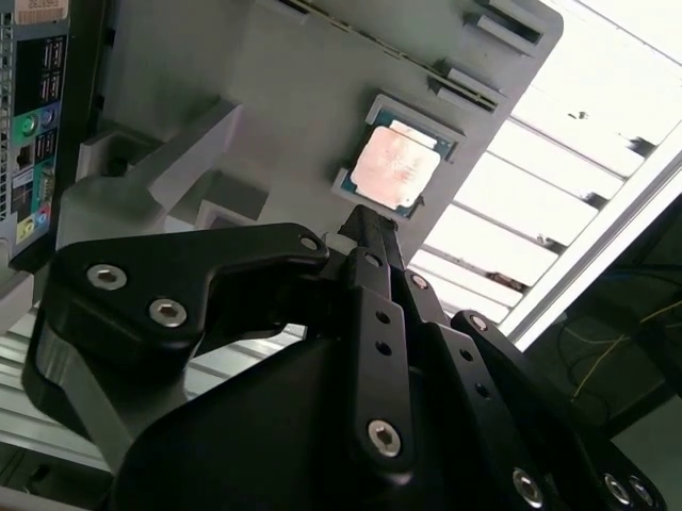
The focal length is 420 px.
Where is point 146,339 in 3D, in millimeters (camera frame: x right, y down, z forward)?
(-30, 13, 65)

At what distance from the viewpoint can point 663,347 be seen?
1320 mm

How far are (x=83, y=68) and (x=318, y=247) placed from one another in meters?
0.204

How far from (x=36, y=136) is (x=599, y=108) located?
12.63 inches

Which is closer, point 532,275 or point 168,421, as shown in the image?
point 168,421

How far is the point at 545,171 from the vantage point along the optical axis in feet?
0.876

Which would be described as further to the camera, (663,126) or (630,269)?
(630,269)

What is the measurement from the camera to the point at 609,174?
26.6cm

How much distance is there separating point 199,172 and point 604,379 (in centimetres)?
172.6

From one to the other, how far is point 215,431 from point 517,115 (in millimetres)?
250

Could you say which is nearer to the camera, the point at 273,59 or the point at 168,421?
the point at 168,421

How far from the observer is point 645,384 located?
59.65 inches

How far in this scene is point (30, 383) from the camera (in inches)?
3.14

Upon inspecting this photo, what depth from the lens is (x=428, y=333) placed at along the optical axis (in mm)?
101

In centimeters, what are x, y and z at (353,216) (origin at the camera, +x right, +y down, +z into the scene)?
(0.5, -1.4, 16.1)

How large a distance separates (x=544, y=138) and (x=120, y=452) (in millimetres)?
269

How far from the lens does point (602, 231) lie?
286 millimetres

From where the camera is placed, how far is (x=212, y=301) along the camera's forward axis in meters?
0.092

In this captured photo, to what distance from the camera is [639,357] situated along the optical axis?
4.717ft

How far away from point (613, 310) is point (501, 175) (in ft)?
4.311

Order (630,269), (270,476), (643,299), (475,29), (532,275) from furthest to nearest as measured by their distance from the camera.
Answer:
(643,299)
(630,269)
(532,275)
(475,29)
(270,476)

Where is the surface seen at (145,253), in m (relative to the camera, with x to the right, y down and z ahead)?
(-0.038, 0.000, 0.081)

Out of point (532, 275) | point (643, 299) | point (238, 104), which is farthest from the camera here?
point (643, 299)
